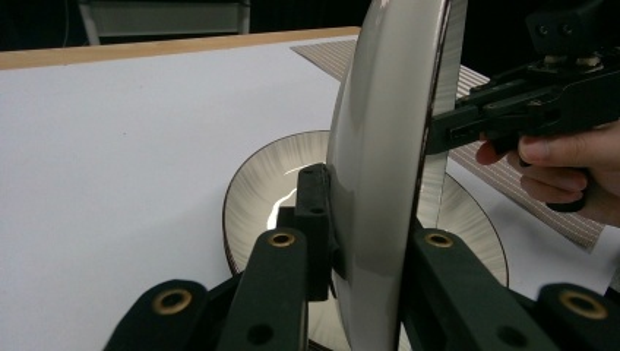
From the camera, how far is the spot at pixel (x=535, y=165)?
About 22.8 cm

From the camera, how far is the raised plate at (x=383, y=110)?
About 6.4 cm

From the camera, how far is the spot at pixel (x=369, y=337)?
About 7.3 cm

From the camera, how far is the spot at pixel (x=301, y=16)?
About 151.1 cm

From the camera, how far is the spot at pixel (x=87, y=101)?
About 31.4 cm

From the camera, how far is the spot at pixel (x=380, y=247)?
About 6.8 cm

